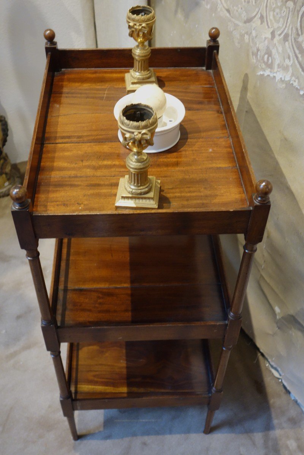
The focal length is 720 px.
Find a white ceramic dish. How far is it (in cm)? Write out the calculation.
Position in the image: (165, 122)
Edge pixels: (116, 104), (179, 132)
Size in the image = √((179 − 116)² + (132 − 104)²) = 69 px
Physical size ≈ 14.3 cm
Depth = focal length × physical size ÷ size in the image = 720 × 14.3 ÷ 69 = 149.2 cm
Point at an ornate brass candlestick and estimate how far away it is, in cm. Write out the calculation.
Position in the image: (137, 159)
Edge pixels: (137, 104), (137, 206)
Size in the image = 206 − 104 = 102 px
Physical size ≈ 18.6 cm
Depth = focal length × physical size ÷ size in the image = 720 × 18.6 ÷ 102 = 131.3 cm
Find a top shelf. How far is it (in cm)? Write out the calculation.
Position in the image: (100, 155)
Edge pixels: (33, 138), (250, 168)
Size in the image = √((250 − 33)² + (168 − 138)²) = 219 px
Physical size ≈ 44.0 cm
Depth = focal length × physical size ÷ size in the image = 720 × 44.0 ÷ 219 = 144.7 cm
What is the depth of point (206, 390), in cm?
169.3
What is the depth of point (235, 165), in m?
1.43
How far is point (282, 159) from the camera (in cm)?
159.7
